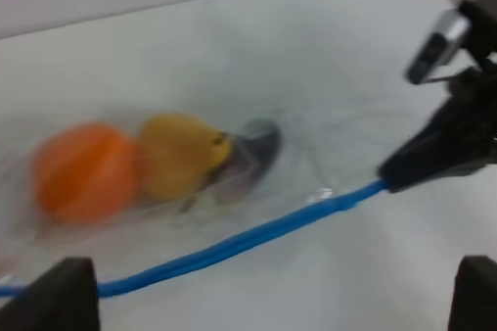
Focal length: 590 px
the orange fruit at <84, 177> real width: 77 mm.
depth at the orange fruit at <84, 177>: 446 mm.
